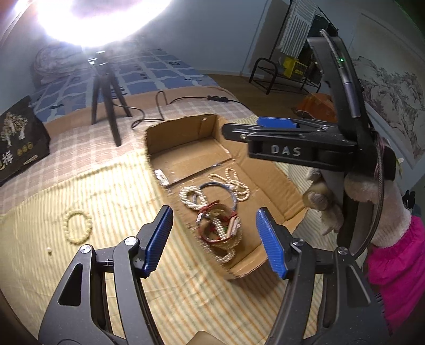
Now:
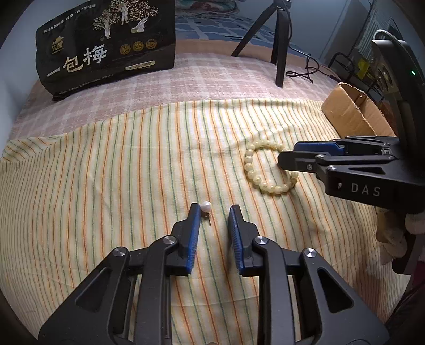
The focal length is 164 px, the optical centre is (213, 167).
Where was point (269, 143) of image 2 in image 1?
[76, 210]
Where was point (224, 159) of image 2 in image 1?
[56, 225]
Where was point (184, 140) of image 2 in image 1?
[42, 216]
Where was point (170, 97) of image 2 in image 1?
[40, 186]
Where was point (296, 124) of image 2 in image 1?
[104, 187]
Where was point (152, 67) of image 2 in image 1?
[37, 158]
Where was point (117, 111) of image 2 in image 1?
[22, 198]
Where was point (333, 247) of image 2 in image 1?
hidden
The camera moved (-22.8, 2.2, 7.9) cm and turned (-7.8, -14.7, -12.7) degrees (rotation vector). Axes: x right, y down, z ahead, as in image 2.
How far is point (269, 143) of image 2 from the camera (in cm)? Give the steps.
Match in image 1: (76, 210)
Lens distortion: too large to triangulate
Depth by eye ≈ 16.6 cm
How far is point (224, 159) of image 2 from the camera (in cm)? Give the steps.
Match in image 1: (56, 225)
Lens distortion: too large to triangulate
Depth by eye ≈ 14.9 cm
